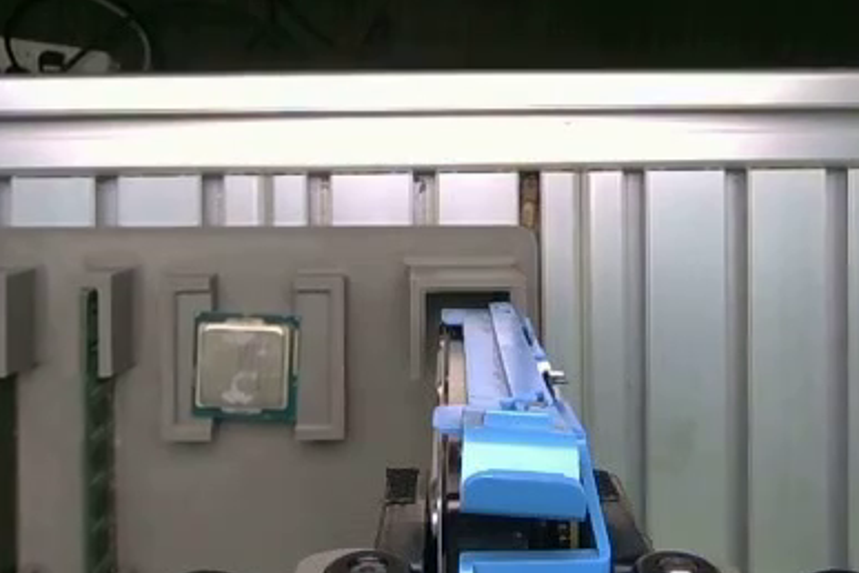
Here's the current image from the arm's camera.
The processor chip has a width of 3.6 cm.
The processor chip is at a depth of 31.1 cm.
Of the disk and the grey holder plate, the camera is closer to the disk.
